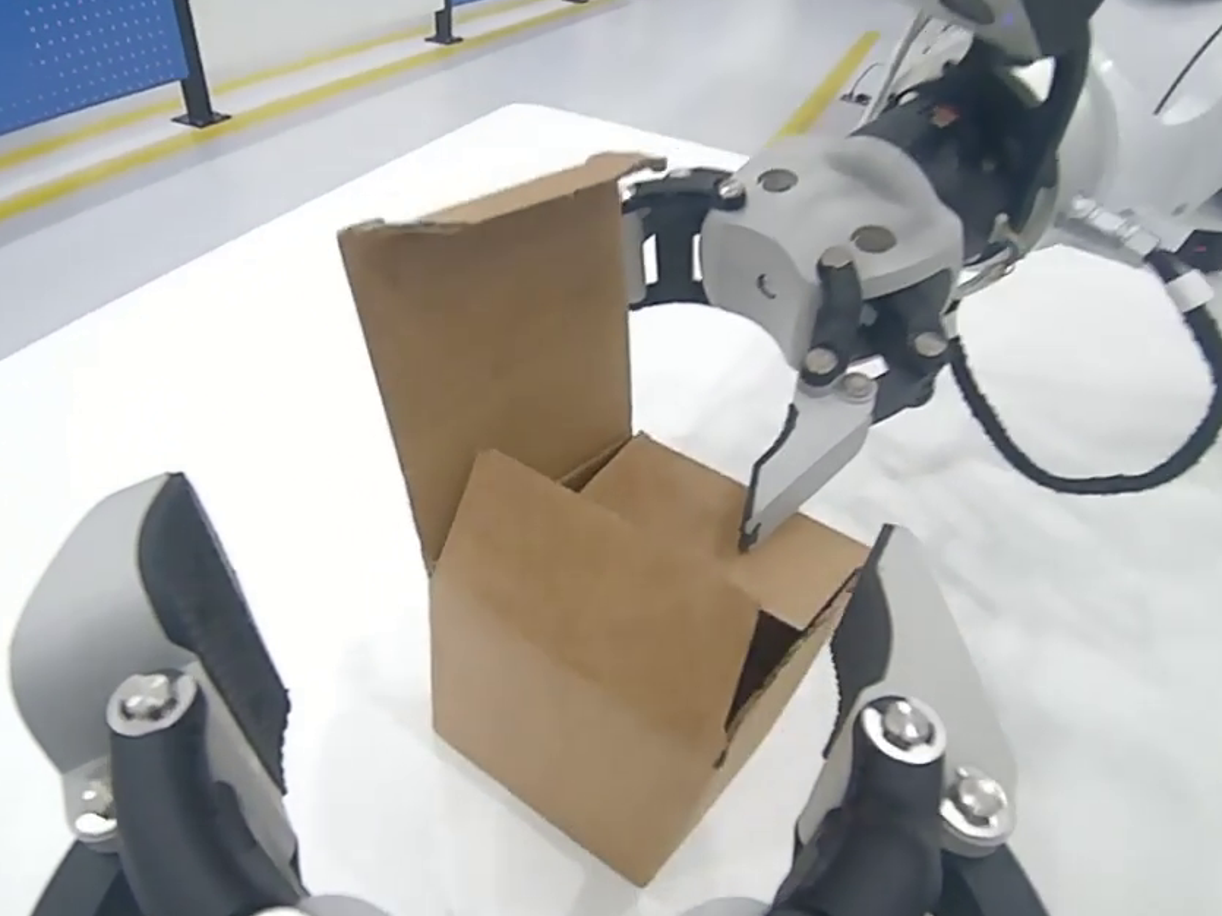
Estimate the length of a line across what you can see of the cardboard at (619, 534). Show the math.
Physical size ≈ 14.9 cm
Edges: (519, 188), (700, 815)
Size in pixels = √((700 - 519)² + (815 - 188)²) = 653 px
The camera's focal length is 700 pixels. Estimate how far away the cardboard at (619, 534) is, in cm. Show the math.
Distance = focal length × physical size / size in pixels = 700 × 14.9 / 653 = 16.0 cm
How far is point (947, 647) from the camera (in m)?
0.101
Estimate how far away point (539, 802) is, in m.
0.206
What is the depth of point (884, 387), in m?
0.192
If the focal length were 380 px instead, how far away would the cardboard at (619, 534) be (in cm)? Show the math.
Distance = focal length × physical size / size in pixels = 380 × 14.9 / 653 = 8.7 cm
